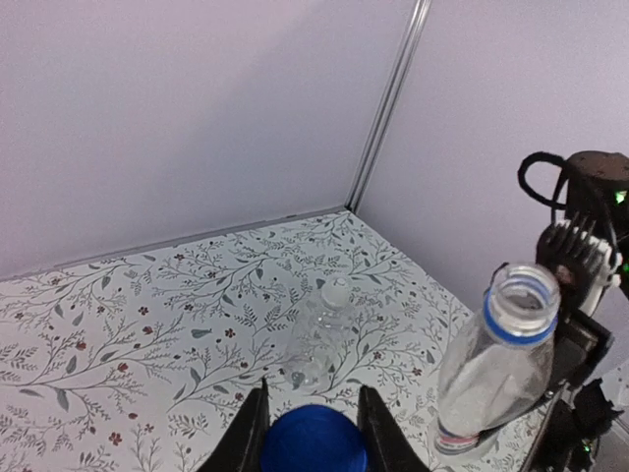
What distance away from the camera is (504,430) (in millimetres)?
434

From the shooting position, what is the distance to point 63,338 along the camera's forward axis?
1.240ft

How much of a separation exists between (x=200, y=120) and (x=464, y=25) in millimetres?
627

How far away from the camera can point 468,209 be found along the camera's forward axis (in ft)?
2.383

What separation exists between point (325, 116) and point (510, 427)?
0.731 metres

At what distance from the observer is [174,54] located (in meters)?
0.441

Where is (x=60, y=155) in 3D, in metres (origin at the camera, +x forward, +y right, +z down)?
(0.407, -0.385, -0.116)

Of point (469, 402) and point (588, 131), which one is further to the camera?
point (588, 131)

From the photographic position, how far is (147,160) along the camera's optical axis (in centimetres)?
51.8

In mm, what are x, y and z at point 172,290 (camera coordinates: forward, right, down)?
(524, -233, 99)

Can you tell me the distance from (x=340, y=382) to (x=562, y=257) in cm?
40.5

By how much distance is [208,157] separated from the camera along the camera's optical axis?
0.596m

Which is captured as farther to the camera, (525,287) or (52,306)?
(52,306)

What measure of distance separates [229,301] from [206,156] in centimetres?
26.8

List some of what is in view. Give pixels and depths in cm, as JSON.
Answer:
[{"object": "blue cap", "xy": [313, 447], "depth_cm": 7.7}, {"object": "shorter bottle", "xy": [316, 344], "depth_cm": 50.7}, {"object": "Pepsi bottle", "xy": [496, 359], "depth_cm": 11.1}]

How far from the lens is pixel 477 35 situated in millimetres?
610

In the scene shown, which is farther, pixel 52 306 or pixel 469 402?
pixel 52 306

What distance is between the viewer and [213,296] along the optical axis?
541 mm
